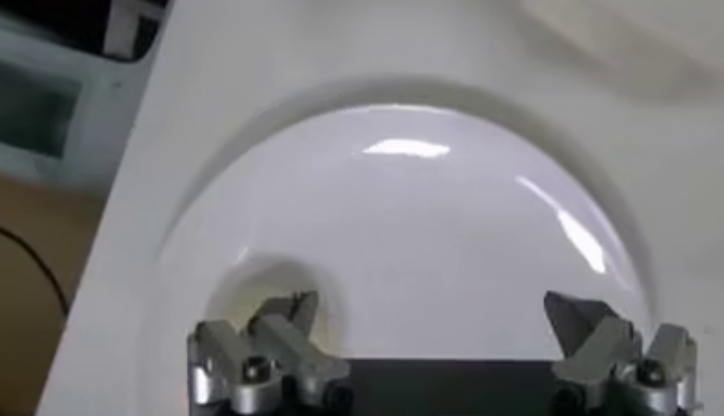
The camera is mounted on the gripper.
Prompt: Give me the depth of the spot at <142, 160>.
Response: 40.0 centimeters

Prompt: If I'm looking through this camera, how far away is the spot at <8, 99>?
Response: 93.5 centimeters

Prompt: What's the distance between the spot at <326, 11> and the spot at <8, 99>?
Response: 74.2 centimeters

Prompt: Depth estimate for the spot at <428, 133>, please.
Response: 37.2 centimeters

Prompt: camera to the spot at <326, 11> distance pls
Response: 40.2 centimeters

